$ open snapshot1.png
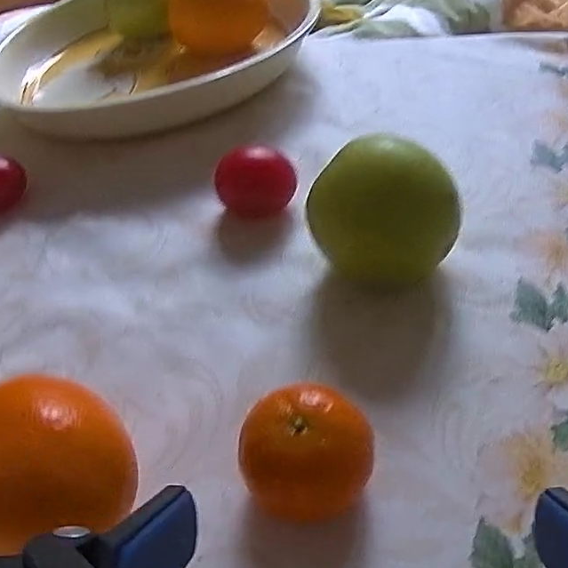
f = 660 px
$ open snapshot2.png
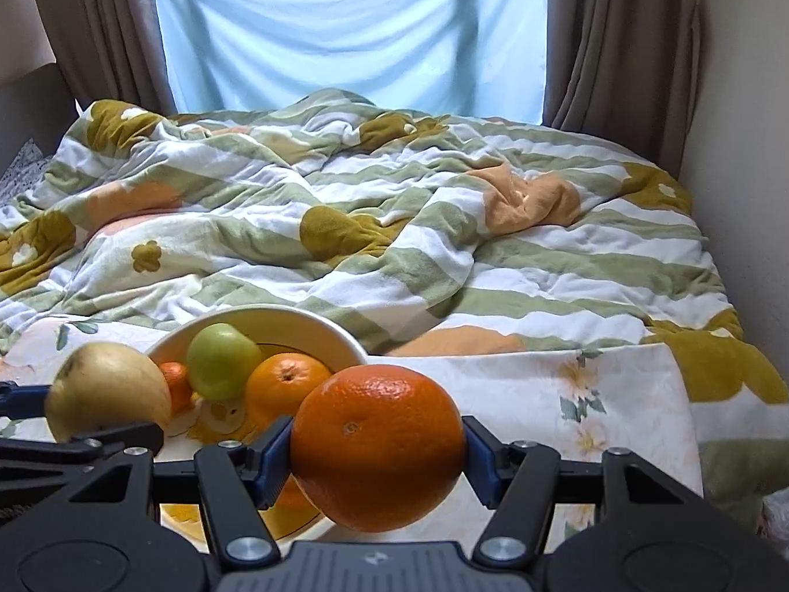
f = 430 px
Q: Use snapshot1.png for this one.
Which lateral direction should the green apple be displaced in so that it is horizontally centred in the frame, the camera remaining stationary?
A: left
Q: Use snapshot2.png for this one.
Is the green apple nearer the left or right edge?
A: left
